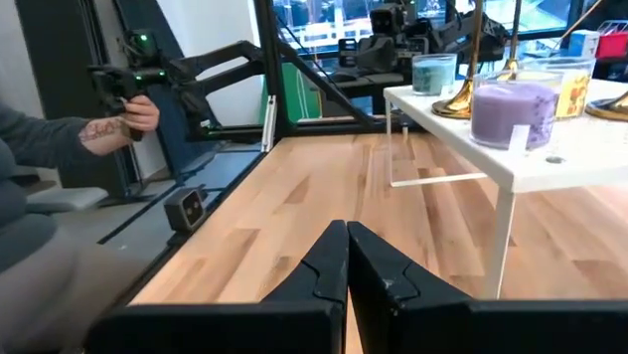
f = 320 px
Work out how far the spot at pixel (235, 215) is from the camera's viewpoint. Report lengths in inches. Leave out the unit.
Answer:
19.3
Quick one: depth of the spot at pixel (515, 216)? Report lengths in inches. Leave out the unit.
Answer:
16.1
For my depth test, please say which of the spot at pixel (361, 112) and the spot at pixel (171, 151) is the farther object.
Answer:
spot at pixel (171, 151)
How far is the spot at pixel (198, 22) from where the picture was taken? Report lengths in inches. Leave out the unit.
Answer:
122.0
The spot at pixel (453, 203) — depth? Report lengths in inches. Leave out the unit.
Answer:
17.9
